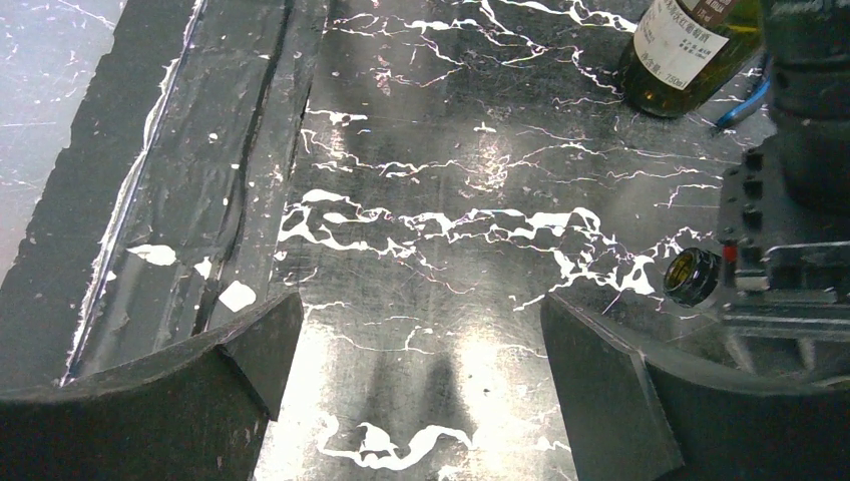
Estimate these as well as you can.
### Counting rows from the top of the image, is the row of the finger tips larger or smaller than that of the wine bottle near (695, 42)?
Larger

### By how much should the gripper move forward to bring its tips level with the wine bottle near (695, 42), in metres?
About 0.183 metres

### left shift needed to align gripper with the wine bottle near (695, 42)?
No

